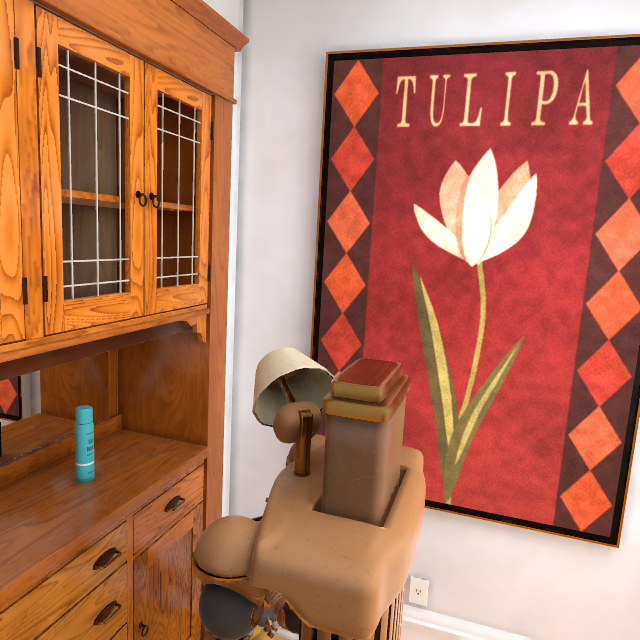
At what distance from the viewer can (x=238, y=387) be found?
2207mm

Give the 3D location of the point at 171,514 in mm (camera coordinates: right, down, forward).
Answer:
(-515, 675, 1827)

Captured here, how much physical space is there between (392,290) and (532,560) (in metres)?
1.106

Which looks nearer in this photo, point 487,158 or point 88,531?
point 88,531

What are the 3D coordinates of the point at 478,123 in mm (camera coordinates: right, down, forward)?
(522, -647, 1735)

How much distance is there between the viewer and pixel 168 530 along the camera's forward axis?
1824mm

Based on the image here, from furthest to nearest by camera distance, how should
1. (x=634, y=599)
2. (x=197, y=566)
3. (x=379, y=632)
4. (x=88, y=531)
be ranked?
(x=634, y=599) > (x=88, y=531) > (x=379, y=632) > (x=197, y=566)

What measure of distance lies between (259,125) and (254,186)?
0.752 ft

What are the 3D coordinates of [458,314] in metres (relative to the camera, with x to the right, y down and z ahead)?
(0.483, -0.019, 1.837)

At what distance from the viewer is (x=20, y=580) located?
1206mm

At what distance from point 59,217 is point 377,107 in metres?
1.124

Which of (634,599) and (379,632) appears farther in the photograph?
(634,599)

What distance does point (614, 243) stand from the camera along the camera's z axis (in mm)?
1656

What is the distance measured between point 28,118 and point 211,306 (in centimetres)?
90.8

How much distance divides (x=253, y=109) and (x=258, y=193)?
31.6 cm

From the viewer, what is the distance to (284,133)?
6.550 ft

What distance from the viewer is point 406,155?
1822mm

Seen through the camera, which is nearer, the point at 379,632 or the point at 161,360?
the point at 379,632

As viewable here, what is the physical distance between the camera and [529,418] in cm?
180.8

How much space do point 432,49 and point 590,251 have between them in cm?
84.2

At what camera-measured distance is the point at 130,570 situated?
5.377 feet

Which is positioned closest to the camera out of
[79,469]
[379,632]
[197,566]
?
[197,566]

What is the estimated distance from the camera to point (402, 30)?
71.39 inches
